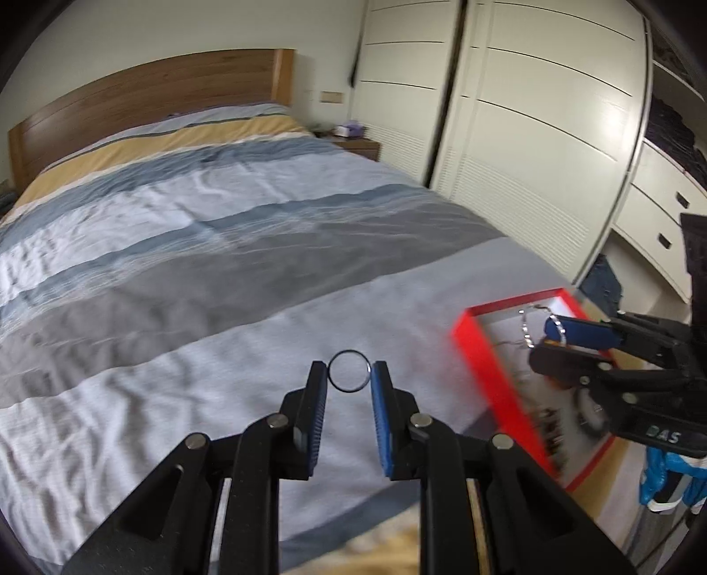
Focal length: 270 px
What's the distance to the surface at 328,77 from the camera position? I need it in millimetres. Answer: 1361 mm
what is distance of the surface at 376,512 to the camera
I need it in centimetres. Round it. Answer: 14 cm
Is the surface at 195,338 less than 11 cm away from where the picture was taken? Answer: nope
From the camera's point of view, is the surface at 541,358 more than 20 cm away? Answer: nope
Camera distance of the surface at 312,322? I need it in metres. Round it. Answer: 0.25 m
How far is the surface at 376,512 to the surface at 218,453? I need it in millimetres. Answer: 136 mm
